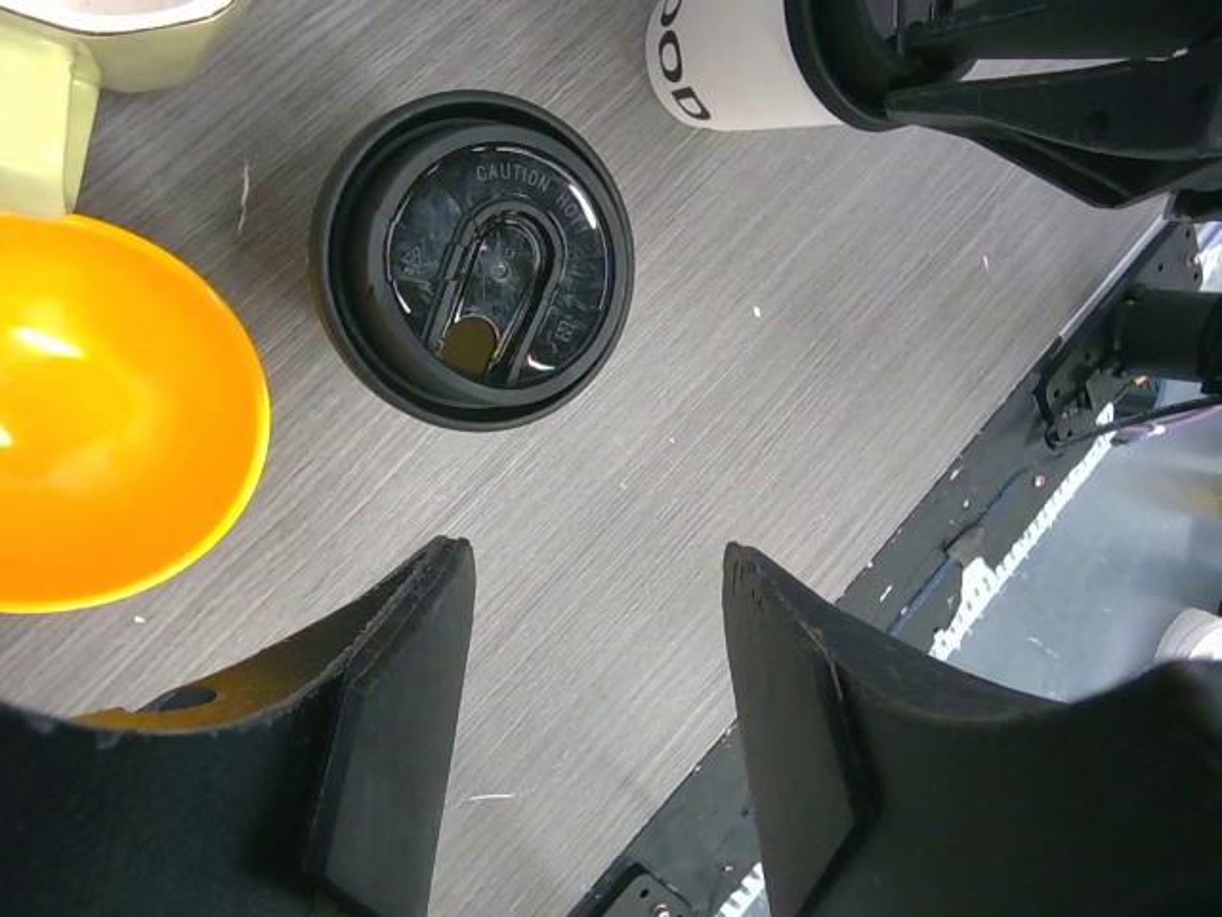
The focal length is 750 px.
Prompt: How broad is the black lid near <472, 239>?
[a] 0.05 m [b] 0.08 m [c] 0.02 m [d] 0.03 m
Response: b

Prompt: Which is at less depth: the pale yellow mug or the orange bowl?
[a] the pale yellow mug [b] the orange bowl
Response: a

